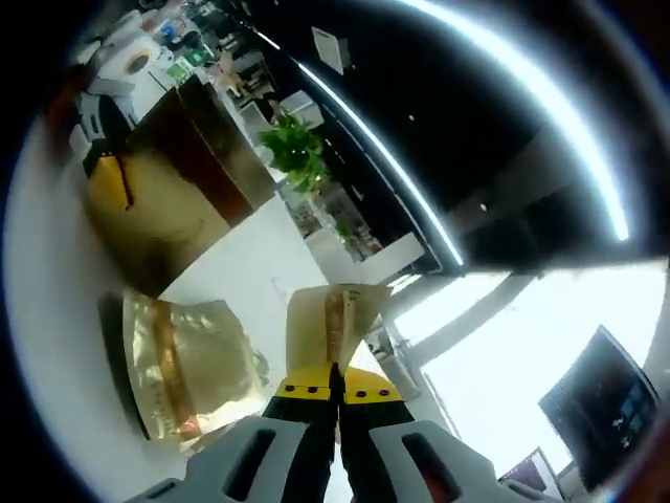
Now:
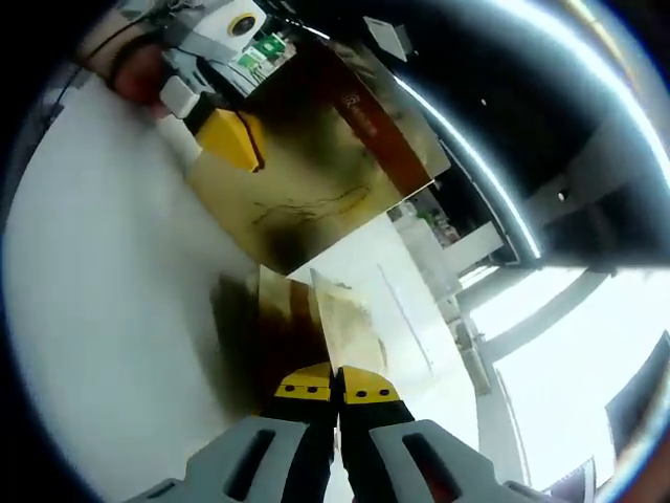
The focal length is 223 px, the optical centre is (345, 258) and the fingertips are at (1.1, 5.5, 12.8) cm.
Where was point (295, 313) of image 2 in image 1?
[157, 332]
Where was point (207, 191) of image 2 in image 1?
[99, 221]
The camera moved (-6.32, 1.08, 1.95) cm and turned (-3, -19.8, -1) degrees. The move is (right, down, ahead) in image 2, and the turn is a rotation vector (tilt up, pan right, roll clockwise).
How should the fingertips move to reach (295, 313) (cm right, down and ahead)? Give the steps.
Match in image 1: (157, 332)
Lens distortion: too large to triangulate
Estimated depth ≈ 14.7 cm
Right of the camera ≈ -3.4 cm
Down from the camera ≈ 3.8 cm
Offset = (right, down, depth) - fingertips = (-3.4, 3.8, 14.7) - (1.1, 5.5, 12.8) = (-4.5, -1.7, 1.9) cm
If I closed now, would that point be between the fingertips? no
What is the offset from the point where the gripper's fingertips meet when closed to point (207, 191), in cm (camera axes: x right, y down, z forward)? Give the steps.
Match in image 1: (99, 221)
Lens distortion: too large to triangulate
Estimated depth ≈ 14.4 cm
Right of the camera ≈ -10.8 cm
Down from the camera ≈ -5.3 cm
Offset = (right, down, depth) - fingertips = (-10.8, -5.3, 14.4) - (1.1, 5.5, 12.8) = (-11.9, -10.8, 1.6) cm
If I closed now, would that point be between the fingertips? no
